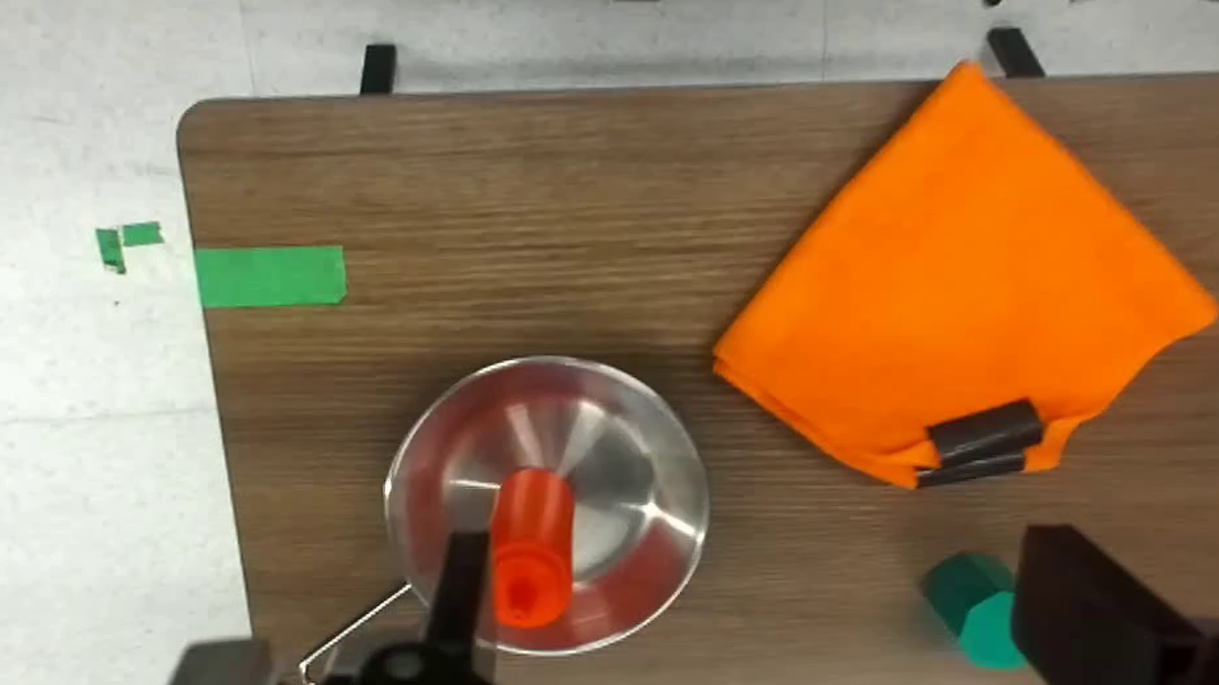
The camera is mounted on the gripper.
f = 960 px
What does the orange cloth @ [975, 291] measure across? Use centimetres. 14.3 cm
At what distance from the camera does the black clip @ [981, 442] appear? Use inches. 15.6 in
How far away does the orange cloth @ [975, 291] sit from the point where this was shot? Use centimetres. 38.4 cm
